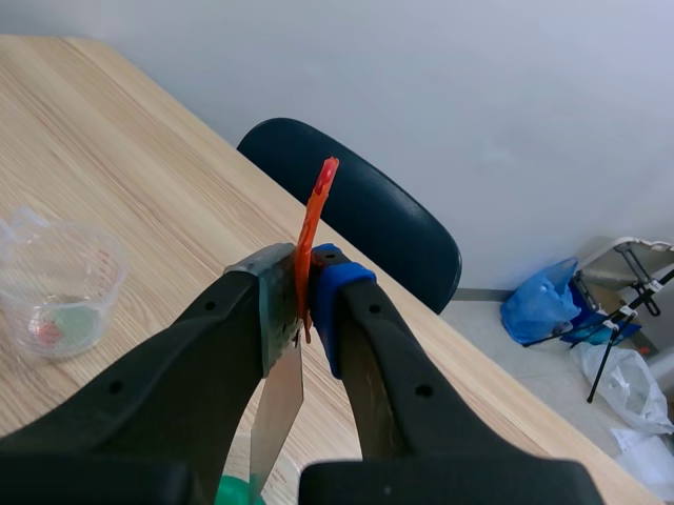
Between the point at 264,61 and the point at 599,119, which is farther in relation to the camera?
the point at 599,119

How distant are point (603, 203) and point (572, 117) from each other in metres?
0.538

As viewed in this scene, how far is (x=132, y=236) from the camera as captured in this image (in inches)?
18.86

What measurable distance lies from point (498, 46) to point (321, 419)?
983mm

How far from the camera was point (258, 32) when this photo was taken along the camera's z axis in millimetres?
843

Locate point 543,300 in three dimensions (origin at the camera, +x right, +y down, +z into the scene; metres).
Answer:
(0.870, 0.219, 1.778)

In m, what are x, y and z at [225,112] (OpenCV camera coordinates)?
(-0.271, -0.319, 0.948)

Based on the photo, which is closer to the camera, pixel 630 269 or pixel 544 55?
pixel 544 55

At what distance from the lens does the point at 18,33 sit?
0.735 metres

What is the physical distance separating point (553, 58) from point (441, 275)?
0.810m

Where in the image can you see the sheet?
(276,411)

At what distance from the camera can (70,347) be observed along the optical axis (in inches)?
13.40

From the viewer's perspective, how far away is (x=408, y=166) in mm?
1216

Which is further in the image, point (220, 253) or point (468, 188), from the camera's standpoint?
point (468, 188)

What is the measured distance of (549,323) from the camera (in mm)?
1800

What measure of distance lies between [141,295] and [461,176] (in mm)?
1088

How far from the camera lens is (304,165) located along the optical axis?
69.0 cm

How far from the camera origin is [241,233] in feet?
1.831
